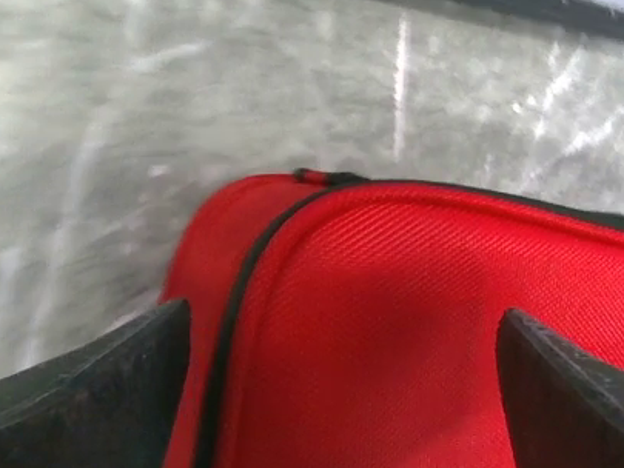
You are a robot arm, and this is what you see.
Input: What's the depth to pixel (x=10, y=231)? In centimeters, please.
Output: 20.1
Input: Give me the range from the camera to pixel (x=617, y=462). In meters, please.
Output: 0.077
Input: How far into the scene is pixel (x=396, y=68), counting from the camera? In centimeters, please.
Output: 25.6
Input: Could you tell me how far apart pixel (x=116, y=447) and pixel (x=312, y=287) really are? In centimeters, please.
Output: 5.1
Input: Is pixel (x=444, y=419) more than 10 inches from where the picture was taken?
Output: no
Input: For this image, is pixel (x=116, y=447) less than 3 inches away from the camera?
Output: no
